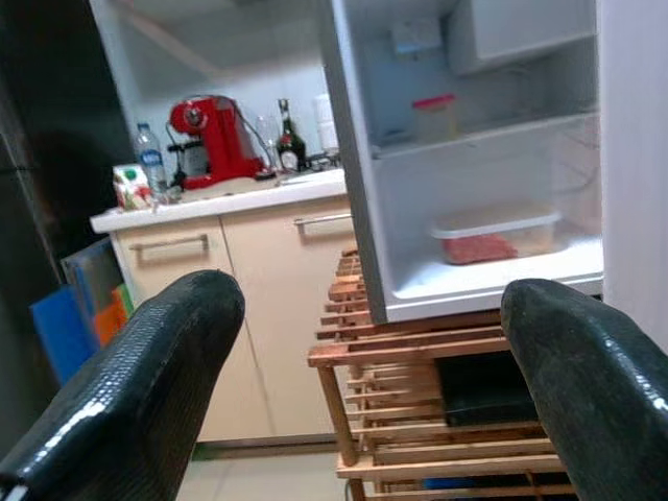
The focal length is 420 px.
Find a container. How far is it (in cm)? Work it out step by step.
Position in the image: (506, 230)
Endpoints: (439, 239), (553, 225)
Apparent size = √((553 - 439)² + (239 - 225)²) = 115 px
True size ≈ 16.2 cm
Depth = focal length · true size / apparent size = 420 · 16.2 / 115 = 59.2 cm
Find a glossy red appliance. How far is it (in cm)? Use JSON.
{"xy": [212, 119], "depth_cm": 126.8}
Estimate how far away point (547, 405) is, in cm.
8.2
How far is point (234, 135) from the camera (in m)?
1.32
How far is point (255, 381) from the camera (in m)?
1.15
